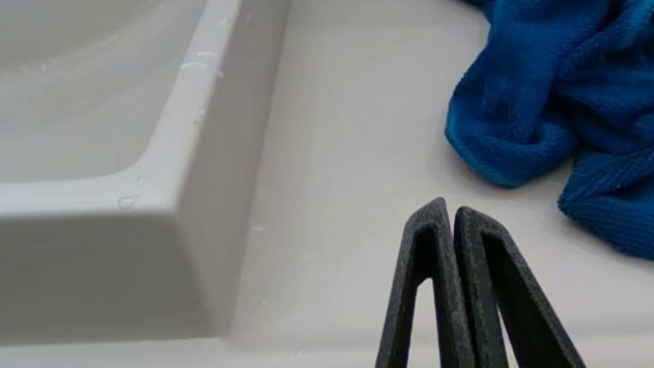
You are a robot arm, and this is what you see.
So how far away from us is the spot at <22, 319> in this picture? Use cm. 21.6 cm
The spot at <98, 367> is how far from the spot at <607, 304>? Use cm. 16.6 cm
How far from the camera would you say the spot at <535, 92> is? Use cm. 26.4 cm
